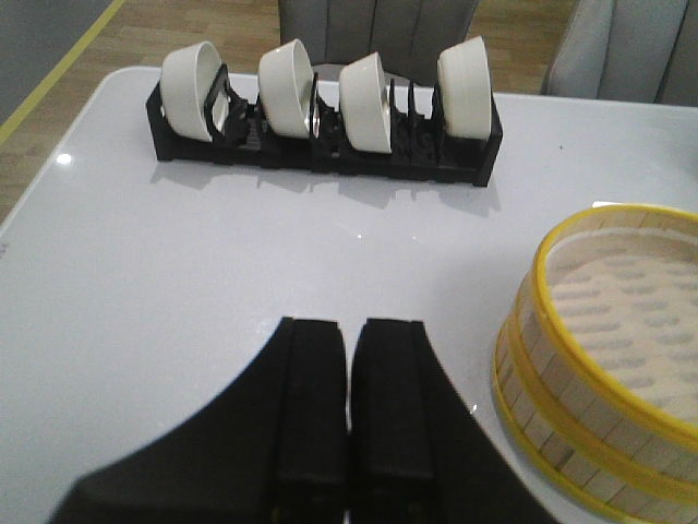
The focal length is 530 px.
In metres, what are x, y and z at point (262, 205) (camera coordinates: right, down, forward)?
(-0.099, -0.036, 0.603)

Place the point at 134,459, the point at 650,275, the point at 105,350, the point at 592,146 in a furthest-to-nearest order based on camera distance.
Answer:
the point at 592,146 > the point at 105,350 > the point at 650,275 > the point at 134,459

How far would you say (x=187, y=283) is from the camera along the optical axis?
1.704ft

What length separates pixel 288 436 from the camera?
3.14 inches

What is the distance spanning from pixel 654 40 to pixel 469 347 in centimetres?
73.6

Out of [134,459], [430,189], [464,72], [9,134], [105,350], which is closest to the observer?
[134,459]

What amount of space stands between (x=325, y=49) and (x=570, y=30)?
723mm

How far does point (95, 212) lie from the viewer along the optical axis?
0.578 metres

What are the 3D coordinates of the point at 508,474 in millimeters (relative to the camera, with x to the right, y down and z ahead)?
(22, 33, 75)

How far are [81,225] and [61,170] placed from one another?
0.324 feet

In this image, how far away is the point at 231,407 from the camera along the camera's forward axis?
82 millimetres

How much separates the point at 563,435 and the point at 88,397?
1.181ft

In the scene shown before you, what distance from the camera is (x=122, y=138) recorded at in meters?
0.671

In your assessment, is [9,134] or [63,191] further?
[9,134]

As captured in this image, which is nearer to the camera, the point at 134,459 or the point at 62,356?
the point at 134,459

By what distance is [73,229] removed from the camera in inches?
21.96

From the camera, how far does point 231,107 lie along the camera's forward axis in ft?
2.258

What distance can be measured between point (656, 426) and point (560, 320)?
79mm

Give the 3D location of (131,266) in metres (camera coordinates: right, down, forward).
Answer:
(-0.215, 0.029, 0.529)

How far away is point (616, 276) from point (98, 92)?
0.675 meters

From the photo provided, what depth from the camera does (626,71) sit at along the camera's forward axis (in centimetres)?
92.9

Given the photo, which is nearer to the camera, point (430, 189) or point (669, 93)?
point (430, 189)

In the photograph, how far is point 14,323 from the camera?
0.475 meters
